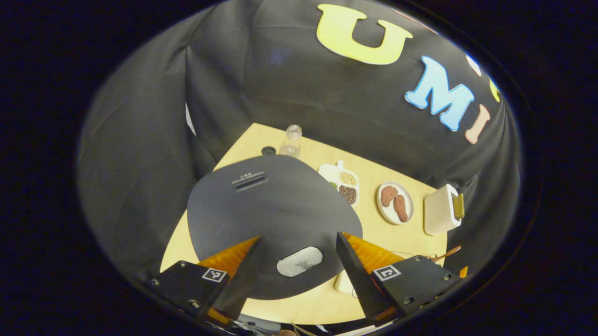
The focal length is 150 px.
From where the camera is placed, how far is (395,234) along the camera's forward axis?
0.447 metres

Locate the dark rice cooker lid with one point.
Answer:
(266,205)

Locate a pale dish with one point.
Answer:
(344, 283)

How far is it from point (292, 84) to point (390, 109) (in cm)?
41.8

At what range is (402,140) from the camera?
57.6cm

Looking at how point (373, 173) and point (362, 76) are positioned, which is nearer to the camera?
point (362, 76)

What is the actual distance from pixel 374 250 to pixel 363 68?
59.3 cm

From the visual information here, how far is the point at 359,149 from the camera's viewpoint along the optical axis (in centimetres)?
69.4

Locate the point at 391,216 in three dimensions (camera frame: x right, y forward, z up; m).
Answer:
(0.368, 0.489, -0.202)

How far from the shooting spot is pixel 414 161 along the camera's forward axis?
0.651 meters

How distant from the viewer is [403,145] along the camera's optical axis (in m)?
0.598

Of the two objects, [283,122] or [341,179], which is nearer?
[341,179]

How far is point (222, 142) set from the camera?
2.664ft

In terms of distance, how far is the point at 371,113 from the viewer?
523 millimetres

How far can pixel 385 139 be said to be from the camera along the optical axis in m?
0.608

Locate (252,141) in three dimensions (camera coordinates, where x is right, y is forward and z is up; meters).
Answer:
(-0.212, 0.626, 0.155)

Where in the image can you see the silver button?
(299,262)

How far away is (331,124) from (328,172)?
251mm

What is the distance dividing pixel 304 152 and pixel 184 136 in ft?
2.081

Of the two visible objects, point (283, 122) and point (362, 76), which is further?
point (283, 122)
